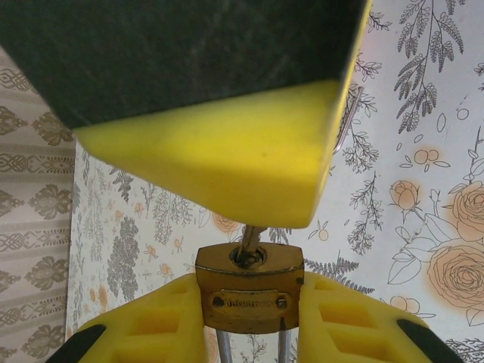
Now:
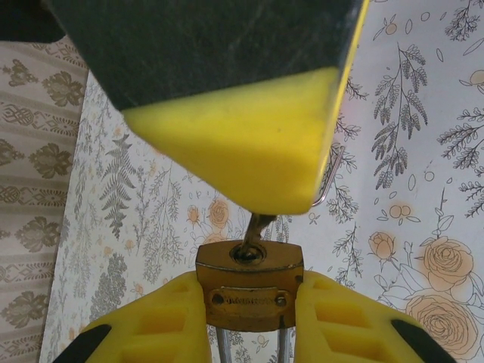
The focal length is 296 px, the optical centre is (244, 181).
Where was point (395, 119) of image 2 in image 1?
[424, 49]
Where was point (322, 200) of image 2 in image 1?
[337, 150]
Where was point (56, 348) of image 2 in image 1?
[80, 307]
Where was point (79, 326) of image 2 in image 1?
[99, 287]
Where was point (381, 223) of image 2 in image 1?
[404, 170]
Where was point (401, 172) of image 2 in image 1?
[428, 112]
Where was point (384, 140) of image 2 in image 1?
[409, 76]
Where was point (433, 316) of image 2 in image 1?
[461, 267]
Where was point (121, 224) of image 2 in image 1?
[129, 188]
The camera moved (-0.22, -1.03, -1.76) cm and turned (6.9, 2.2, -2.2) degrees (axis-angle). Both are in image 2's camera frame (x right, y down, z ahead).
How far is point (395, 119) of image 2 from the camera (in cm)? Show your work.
In image 1: (424, 49)
Lens distortion: small
With the camera's turn undone = (424, 49) rotated by (-6.9, -2.2, 2.2) degrees = (406, 98)
Shift in y = 98 - 119 = -21 px
Pixels from centre = 98 - 181 = -83 px
Depth = (focal length * move down - pixels from centre * move ahead) / shift = (296 * (-1.03) - (-83) * (-1.76)) / (-21) = (-304.88 - 146.08) / (-21) = -450.96 / (-21) = 21.5 cm
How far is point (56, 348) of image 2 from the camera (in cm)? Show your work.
In image 1: (80, 307)
Lens distortion: small
With the camera's turn undone = (80, 307) rotated by (-6.9, -2.2, 2.2) degrees = (48, 348)
Shift in x = 48 - 56 = -8 px, too small to triangulate
Depth ≈ 50.0 cm
